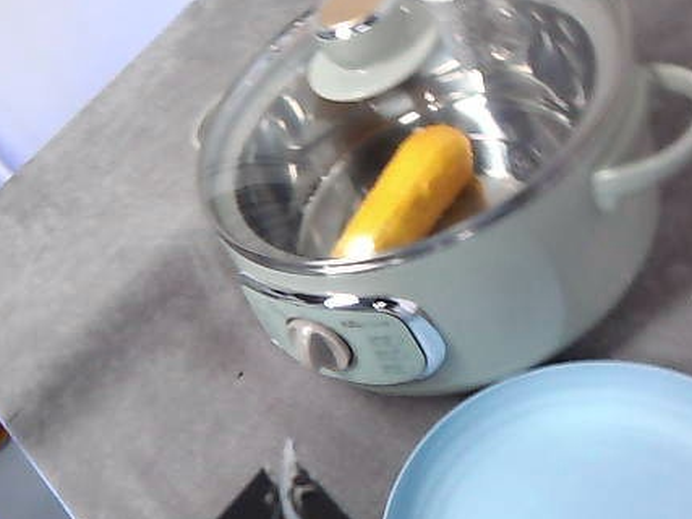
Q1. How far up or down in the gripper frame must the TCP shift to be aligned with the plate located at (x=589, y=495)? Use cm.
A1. Down by 12.9 centimetres.

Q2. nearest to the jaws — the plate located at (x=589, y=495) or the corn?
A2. The plate.

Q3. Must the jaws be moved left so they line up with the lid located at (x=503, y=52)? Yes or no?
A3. No.

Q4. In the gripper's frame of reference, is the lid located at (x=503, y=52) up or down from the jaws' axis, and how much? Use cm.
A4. Up by 7.5 centimetres.

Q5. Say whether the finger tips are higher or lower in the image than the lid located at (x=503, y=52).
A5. Lower.

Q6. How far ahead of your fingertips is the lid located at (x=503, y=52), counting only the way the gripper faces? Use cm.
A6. ~36.7 centimetres.

